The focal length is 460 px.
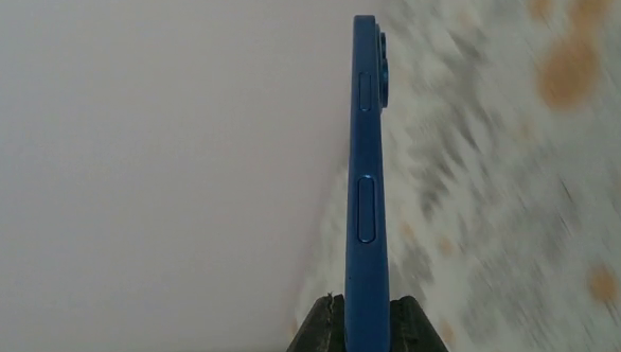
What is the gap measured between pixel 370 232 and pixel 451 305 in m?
0.27

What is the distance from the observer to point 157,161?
1.668 feet

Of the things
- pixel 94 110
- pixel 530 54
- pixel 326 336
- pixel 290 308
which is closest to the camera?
pixel 326 336

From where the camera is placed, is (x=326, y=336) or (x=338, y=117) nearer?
(x=326, y=336)

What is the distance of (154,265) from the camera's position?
0.57 meters

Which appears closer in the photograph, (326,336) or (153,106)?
(326,336)

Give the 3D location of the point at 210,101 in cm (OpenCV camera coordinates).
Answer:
(-10.3, -7.9, 49.0)

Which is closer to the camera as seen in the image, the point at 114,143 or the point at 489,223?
the point at 489,223

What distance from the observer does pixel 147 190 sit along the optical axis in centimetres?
52.1

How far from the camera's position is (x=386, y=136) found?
449mm

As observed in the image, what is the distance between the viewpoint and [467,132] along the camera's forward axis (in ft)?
1.08

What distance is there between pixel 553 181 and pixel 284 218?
37.8cm

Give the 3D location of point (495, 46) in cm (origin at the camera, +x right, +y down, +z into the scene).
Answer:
(13.1, -9.2, 30.8)

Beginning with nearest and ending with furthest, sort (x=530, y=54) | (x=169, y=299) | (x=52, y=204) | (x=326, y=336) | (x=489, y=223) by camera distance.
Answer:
1. (x=326, y=336)
2. (x=530, y=54)
3. (x=489, y=223)
4. (x=52, y=204)
5. (x=169, y=299)

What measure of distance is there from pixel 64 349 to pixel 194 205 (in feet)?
0.81

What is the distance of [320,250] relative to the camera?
1.904 feet

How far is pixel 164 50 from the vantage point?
17.89 inches

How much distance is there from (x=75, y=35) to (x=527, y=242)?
0.41 metres

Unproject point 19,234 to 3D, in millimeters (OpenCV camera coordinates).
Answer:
(-301, 60, 511)

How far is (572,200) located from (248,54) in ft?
1.13

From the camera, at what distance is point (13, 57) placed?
42.8cm

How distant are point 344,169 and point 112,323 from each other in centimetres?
34.4

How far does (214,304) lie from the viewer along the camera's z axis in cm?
62.3
